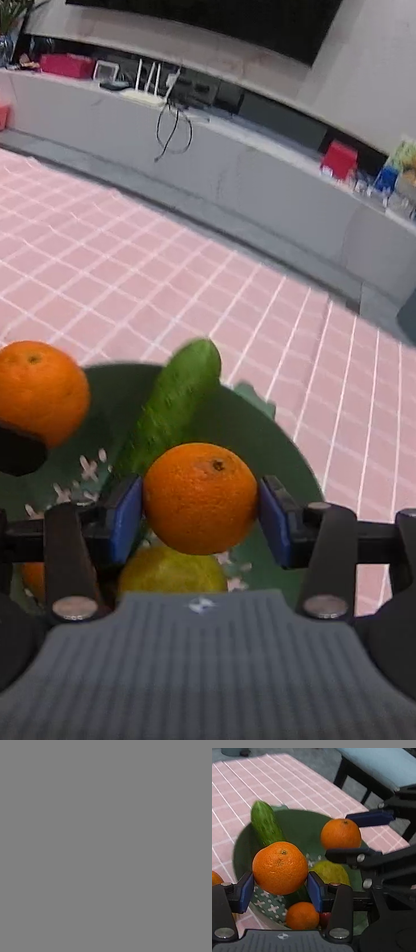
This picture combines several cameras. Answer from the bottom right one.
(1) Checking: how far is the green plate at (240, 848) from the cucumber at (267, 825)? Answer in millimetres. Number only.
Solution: 43
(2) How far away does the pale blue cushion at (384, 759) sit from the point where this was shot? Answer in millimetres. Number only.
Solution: 593
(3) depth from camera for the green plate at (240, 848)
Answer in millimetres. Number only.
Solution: 221
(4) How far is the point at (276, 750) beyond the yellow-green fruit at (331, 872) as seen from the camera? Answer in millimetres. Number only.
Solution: 1389
